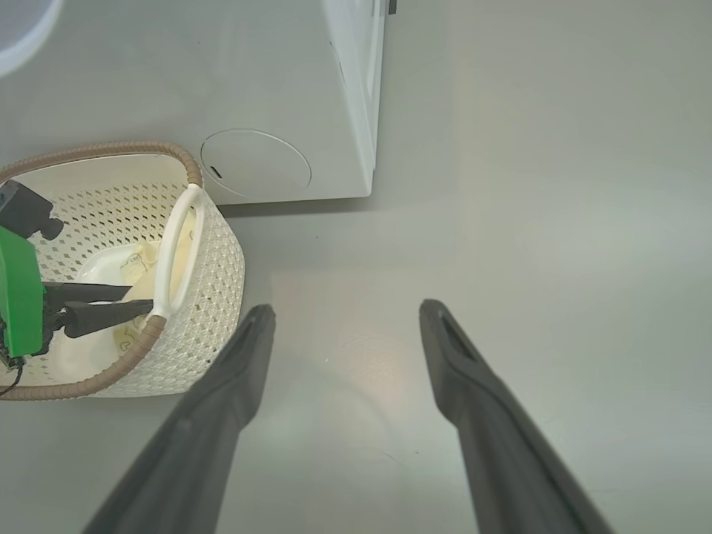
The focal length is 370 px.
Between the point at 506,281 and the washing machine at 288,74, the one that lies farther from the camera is the point at 506,281.
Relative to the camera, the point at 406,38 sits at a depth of 52.9 cm.
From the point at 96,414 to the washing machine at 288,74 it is 39.5 cm.
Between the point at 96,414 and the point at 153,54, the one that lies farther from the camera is the point at 96,414.
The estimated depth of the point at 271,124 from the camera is 30.7 cm.
